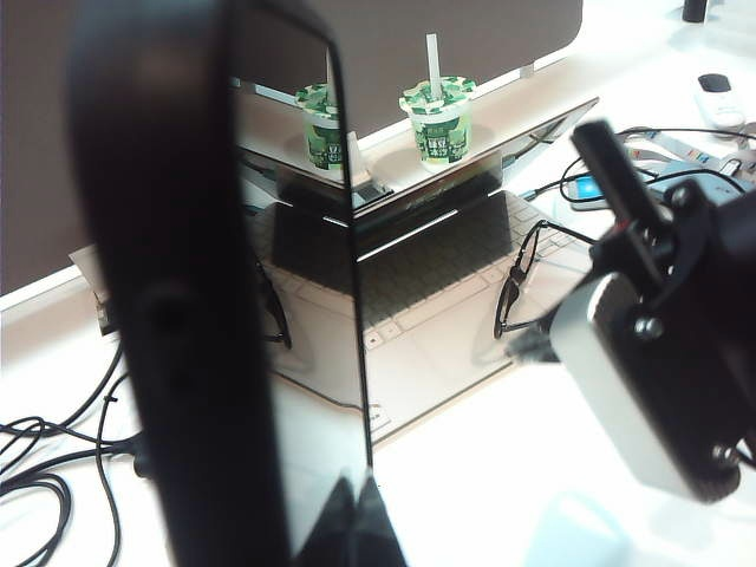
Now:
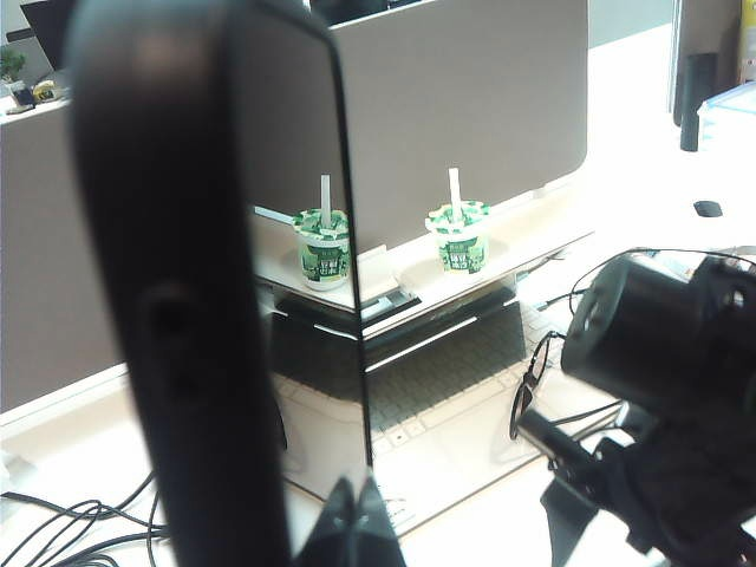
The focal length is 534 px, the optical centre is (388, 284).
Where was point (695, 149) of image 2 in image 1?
[699, 20]
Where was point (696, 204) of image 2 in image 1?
[701, 79]
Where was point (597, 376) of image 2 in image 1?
moved
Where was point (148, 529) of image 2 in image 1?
[96, 446]
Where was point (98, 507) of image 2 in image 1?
[41, 424]
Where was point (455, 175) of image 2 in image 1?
[433, 43]
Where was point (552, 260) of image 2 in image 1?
[541, 143]
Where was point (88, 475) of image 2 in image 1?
[31, 390]
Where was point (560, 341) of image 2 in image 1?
[551, 232]
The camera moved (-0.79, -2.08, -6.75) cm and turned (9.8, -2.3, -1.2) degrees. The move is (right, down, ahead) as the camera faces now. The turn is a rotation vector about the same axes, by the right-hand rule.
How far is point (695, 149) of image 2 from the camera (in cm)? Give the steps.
Match in image 1: (699, 20)
Lens distortion: small
Without the rotation = (699, 20) rotated by (-9.8, 2.3, 1.2) degrees = (711, 127)
Disparity in y = 127 − 149 = -22 px
Pixels from centre = 127 − 284 = -157 px
Depth = (focal length × move down − pixels from centre × move ahead) ÷ disparity = (534 × (-2.08) − (-157) × (-6.75)) ÷ (-22) = (-1110.72 − 1059.75) ÷ (-22) = -2170.47 ÷ (-22) = 98.7 cm
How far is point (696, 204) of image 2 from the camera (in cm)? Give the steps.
Match in image 1: (701, 79)
Lens distortion: small
Without the rotation = (701, 79) rotated by (-9.8, 2.3, 1.2) degrees = (718, 181)
Disparity in y = 181 − 204 = -23 px
Pixels from centre = 181 − 284 = -103 px
Depth = (focal length × move down − pixels from centre × move ahead) ÷ disparity = (534 × (-2.08) − (-103) × (-6.75)) ÷ (-23) = (-1110.72 − 695.25) ÷ (-23) = -1805.97 ÷ (-23) = 78.5 cm
